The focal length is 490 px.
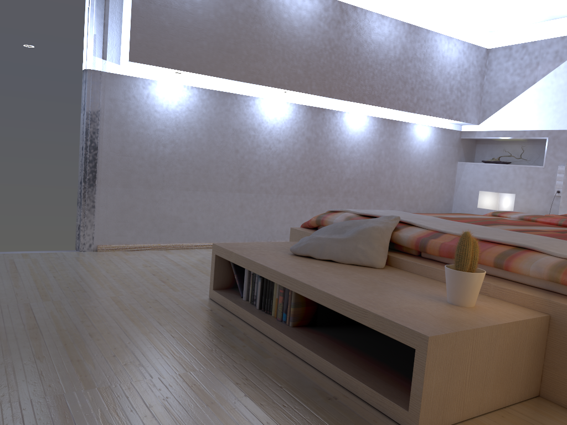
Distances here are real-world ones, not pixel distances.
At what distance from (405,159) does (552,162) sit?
55.4 inches

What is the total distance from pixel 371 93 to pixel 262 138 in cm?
115

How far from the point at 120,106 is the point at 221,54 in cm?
85

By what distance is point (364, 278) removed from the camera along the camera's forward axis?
6.93 feet

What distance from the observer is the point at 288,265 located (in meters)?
2.23

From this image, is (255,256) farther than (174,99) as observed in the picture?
No

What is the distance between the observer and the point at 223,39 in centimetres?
373

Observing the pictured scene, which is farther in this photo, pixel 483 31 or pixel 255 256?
pixel 483 31

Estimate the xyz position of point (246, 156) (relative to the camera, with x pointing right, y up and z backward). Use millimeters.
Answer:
(-316, 478, -4219)

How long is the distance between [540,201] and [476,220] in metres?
2.20

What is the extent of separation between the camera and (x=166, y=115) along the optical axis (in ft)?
12.5

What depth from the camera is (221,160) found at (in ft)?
13.4

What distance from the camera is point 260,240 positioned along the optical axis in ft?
14.4

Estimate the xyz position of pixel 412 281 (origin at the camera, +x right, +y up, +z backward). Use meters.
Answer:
(0.56, -0.30, -2.12)

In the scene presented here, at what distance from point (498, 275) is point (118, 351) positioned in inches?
62.3

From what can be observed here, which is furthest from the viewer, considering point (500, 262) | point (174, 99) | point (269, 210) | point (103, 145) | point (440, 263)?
point (269, 210)

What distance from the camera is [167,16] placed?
349cm

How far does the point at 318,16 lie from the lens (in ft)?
13.7

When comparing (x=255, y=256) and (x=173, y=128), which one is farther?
(x=173, y=128)

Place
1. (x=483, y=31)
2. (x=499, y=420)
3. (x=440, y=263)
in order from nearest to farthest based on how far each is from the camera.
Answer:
(x=499, y=420) < (x=440, y=263) < (x=483, y=31)

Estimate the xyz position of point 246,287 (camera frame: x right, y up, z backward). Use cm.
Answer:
(-19, -38, -249)

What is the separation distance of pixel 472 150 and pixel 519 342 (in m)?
4.54

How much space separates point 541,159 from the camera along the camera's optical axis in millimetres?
5193
